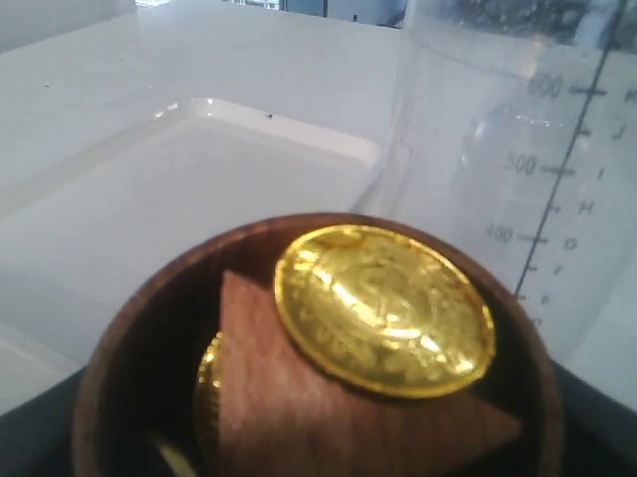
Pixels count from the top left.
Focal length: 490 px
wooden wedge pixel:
<300, 408>
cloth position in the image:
No cloth visible
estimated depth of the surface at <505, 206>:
12.9 cm
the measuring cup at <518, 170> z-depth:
12.3 cm
